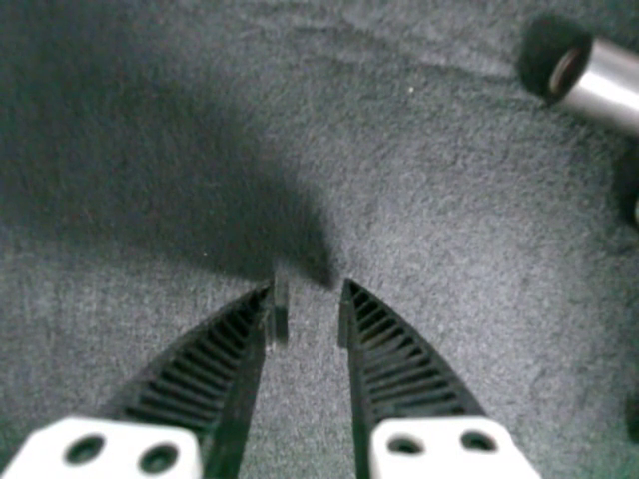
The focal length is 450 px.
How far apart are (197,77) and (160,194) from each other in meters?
0.03

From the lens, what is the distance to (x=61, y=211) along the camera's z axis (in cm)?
13.3

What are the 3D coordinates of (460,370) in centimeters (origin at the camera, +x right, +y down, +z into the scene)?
(4.4, 4.1, 14.0)

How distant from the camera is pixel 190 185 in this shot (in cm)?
13.0

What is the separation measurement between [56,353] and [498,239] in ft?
0.46

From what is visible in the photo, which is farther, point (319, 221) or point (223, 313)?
point (319, 221)

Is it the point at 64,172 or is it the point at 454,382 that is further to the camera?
the point at 64,172

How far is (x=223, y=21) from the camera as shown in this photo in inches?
4.76

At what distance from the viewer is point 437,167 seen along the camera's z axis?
12.8 centimetres

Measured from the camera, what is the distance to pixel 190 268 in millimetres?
135

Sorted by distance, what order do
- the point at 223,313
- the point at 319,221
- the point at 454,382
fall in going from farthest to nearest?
the point at 319,221 → the point at 223,313 → the point at 454,382

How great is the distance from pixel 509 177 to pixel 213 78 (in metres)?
0.09

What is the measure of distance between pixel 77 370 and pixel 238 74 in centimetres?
10.4

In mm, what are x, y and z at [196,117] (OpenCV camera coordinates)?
(-35, -34, 126)

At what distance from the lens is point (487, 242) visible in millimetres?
132

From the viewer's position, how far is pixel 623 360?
13.9 cm

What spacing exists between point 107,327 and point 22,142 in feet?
0.20

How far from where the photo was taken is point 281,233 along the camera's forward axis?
5.22 inches

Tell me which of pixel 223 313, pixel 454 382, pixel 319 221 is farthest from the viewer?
pixel 319 221

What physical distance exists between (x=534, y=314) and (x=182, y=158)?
114 mm

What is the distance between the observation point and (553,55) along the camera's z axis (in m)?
0.12

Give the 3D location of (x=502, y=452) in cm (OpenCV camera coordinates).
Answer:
(2.9, 3.4, 7.3)
